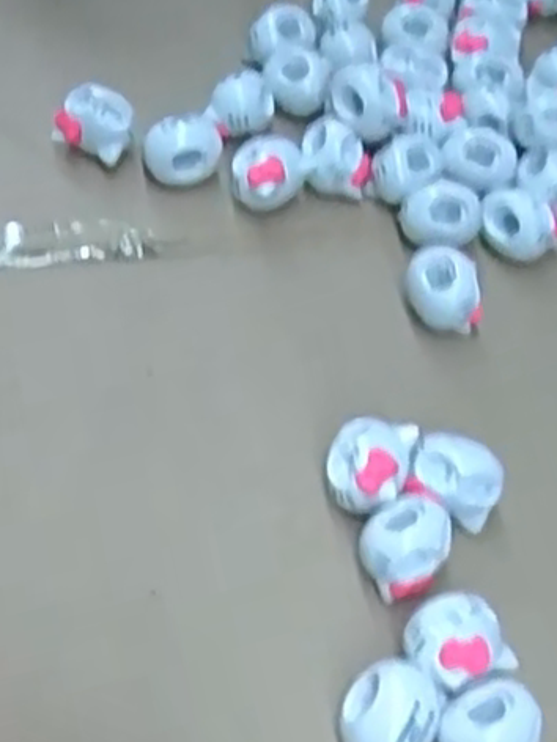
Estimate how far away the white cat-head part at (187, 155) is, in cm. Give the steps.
Endpoints: (141, 150), (223, 149)
Real span ≈ 2.7 cm
Span in the image = √((223 − 141)² + (150 − 149)²) = 82 px
Focal length ≈ 1080 px
Depth = focal length × real span ÷ span in the image = 1080 × 2.7 ÷ 82 = 35.6 cm
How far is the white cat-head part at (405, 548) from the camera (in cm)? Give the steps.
Endpoints: (406, 493), (406, 600)
Real span ≈ 2.9 cm
Span in the image = 600 − 493 = 107 px
Depth = focal length × real span ÷ span in the image = 1080 × 2.9 ÷ 107 = 29.3 cm
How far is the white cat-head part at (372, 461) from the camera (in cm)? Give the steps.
Endpoints: (367, 417), (367, 515)
Real span ≈ 2.7 cm
Span in the image = 515 − 417 = 98 px
Depth = focal length × real span ÷ span in the image = 1080 × 2.7 ÷ 98 = 29.8 cm
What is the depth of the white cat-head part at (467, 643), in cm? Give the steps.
Endpoints: (432, 597), (472, 682)
Real span ≈ 2.4 cm
Span in the image = √((472 − 432)² + (682 − 597)²) = 94 px
Depth = focal length × real span ÷ span in the image = 1080 × 2.4 ÷ 94 = 27.6 cm
